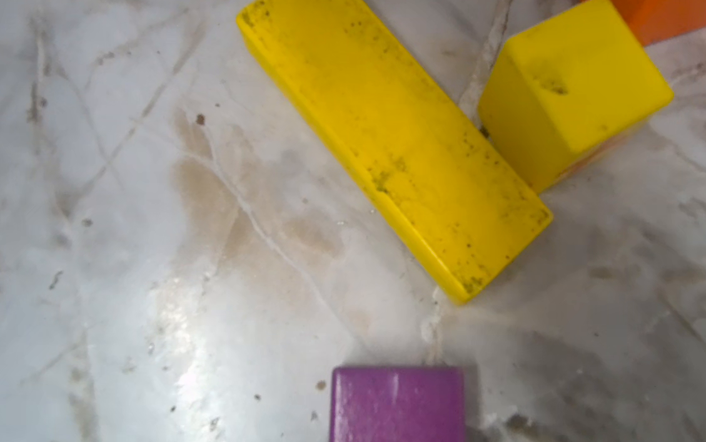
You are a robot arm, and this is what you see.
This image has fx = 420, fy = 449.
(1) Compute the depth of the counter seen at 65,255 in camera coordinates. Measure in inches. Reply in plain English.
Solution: 4.6 in or so.
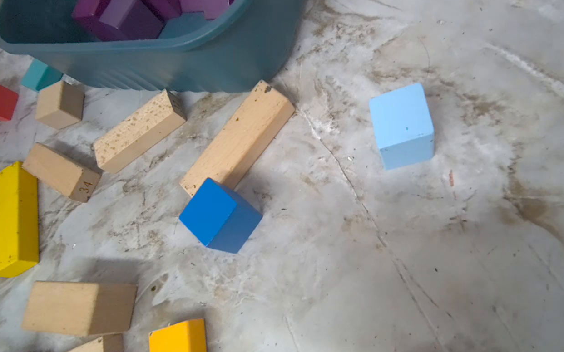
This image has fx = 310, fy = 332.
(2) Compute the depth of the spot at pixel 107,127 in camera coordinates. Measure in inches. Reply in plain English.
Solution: 11.9 in or so.
